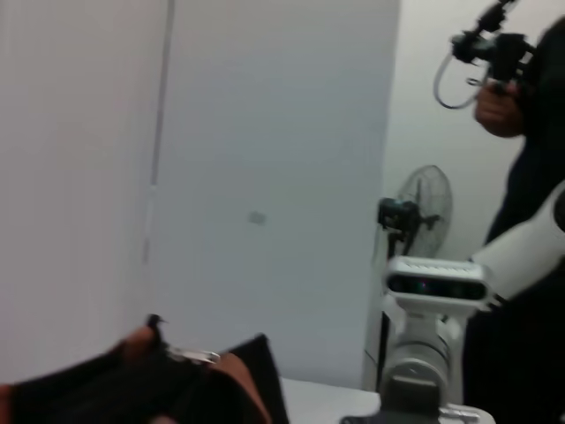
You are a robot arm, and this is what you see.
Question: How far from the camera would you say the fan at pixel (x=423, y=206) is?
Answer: Around 2974mm.

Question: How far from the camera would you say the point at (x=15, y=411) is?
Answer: Around 229mm.

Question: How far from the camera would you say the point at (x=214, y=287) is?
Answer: Around 937mm.

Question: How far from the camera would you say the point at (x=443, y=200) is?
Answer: Around 2932mm.

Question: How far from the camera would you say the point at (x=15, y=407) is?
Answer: Around 230mm.

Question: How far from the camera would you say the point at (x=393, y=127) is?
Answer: Around 2880mm.

